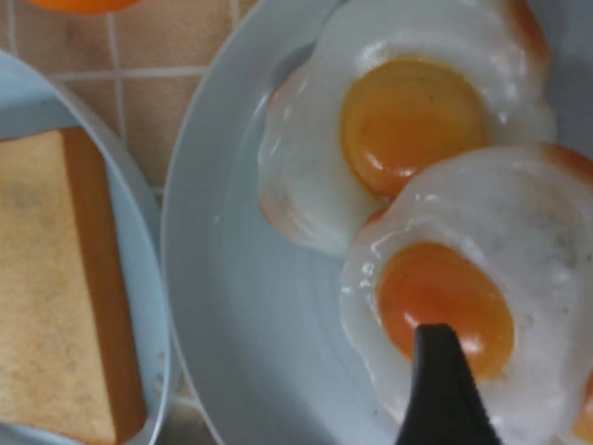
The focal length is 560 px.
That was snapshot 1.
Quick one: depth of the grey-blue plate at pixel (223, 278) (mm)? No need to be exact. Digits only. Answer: 184
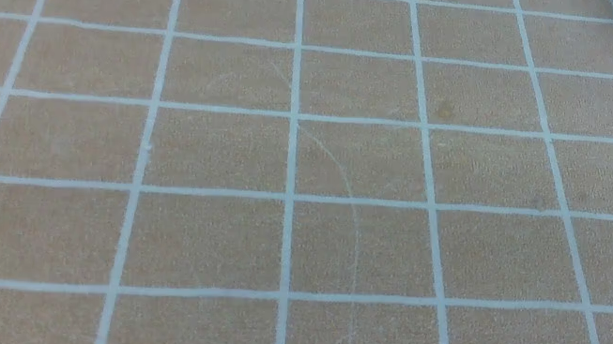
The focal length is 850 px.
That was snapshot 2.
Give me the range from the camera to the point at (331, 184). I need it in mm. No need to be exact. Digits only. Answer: 290
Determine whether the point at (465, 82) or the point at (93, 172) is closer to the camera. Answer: point at (93, 172)
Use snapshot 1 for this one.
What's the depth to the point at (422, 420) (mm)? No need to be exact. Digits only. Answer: 86
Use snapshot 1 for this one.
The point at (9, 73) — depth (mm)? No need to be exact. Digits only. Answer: 210
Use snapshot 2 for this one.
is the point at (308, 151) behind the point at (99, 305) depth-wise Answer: Yes.
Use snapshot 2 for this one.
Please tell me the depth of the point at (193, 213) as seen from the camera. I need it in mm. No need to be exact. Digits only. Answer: 276
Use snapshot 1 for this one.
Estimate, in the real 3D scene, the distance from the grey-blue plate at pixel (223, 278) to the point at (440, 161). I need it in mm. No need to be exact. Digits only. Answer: 83
